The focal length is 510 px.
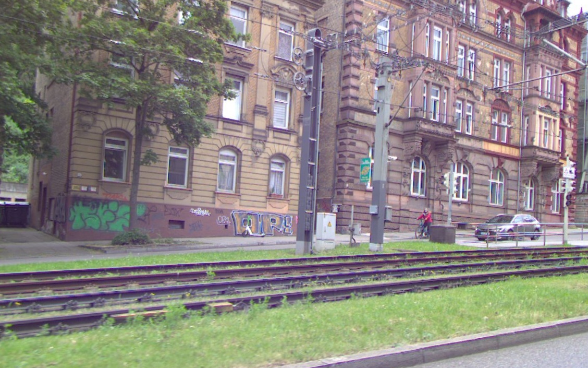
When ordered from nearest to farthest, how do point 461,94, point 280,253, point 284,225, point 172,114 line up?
point 280,253
point 172,114
point 284,225
point 461,94

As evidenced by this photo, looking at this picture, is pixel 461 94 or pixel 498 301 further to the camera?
pixel 461 94

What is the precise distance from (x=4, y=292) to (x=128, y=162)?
49.3 ft

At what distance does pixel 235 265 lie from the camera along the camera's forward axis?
464 inches

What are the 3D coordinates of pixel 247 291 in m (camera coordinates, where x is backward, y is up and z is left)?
(-8.67, -1.76, 0.80)

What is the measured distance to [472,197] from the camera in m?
37.1

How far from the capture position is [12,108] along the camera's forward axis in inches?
611

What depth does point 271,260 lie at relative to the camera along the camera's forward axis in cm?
1260

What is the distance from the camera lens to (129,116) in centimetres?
2269

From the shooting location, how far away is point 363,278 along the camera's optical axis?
33.7 feet

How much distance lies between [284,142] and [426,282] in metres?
18.6

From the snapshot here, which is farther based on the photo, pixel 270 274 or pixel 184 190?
pixel 184 190

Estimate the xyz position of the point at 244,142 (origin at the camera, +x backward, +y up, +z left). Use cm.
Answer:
(-2620, 202, 255)

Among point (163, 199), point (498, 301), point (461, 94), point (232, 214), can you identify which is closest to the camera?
point (498, 301)

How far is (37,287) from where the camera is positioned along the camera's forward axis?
27.3 ft

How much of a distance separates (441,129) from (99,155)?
21.5 m

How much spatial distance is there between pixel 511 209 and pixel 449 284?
33184 millimetres

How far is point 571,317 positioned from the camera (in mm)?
6376

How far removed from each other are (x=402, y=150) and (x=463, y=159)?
21.9 feet

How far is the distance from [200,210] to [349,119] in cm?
1074

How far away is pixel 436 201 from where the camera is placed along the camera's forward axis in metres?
34.8

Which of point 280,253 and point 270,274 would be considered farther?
point 280,253

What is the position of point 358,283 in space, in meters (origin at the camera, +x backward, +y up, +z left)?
(-8.62, -1.60, -1.07)
